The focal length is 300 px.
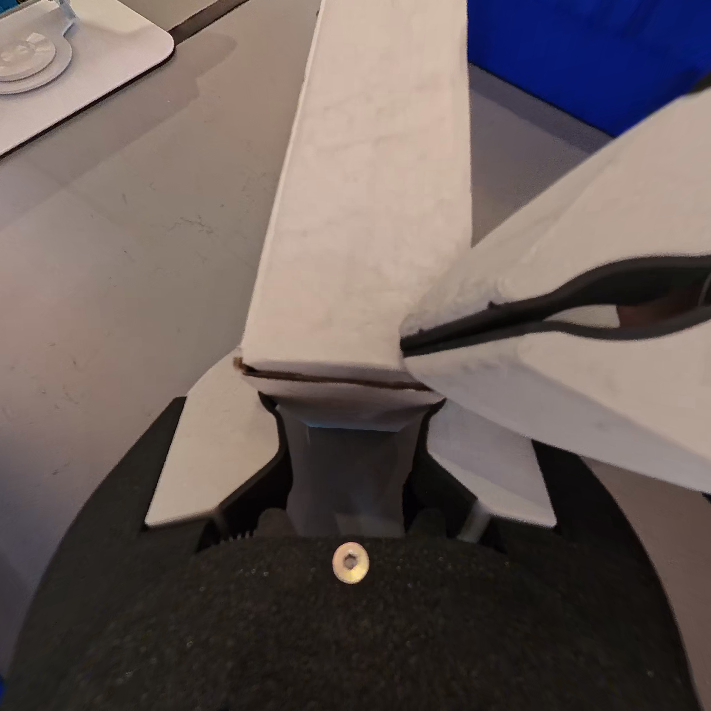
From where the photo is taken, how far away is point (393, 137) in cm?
8.9

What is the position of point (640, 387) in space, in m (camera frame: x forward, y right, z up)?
(0.039, 0.037, -0.004)

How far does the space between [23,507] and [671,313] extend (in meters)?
0.274

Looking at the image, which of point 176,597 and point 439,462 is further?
point 439,462

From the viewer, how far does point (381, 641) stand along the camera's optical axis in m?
0.041

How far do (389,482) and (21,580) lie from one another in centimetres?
18.4

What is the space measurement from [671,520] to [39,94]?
1.746 feet

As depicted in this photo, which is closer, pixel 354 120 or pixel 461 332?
pixel 461 332

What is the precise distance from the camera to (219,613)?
0.142ft

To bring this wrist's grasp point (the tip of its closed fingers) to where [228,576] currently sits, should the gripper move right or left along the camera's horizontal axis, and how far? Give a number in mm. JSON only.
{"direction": "left", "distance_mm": 19}

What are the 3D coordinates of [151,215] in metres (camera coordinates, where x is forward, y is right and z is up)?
(0.216, -0.148, 0.101)

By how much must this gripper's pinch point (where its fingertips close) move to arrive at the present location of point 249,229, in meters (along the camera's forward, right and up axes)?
(0.068, -0.074, 0.079)

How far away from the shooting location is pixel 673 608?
5.42 inches

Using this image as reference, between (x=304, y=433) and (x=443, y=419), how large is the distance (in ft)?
0.336

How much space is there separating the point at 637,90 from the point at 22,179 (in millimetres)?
448

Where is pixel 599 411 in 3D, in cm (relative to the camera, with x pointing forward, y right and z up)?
(4.1, 3.4, -0.8)

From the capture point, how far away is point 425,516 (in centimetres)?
5.8

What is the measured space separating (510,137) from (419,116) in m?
0.203

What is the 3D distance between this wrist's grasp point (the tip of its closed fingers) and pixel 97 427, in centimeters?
15.4

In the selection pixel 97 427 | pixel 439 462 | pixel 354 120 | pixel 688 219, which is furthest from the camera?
pixel 97 427

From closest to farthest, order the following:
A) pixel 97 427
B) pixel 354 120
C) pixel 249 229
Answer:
pixel 354 120 < pixel 97 427 < pixel 249 229

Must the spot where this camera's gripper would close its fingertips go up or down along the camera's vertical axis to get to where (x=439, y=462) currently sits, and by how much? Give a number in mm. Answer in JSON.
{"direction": "down", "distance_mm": 35}

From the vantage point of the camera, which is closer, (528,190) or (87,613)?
(87,613)

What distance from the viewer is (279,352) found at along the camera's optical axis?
2.69 inches

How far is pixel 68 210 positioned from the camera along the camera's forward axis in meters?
0.218

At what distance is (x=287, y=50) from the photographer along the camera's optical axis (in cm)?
27.5

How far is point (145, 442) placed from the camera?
74mm
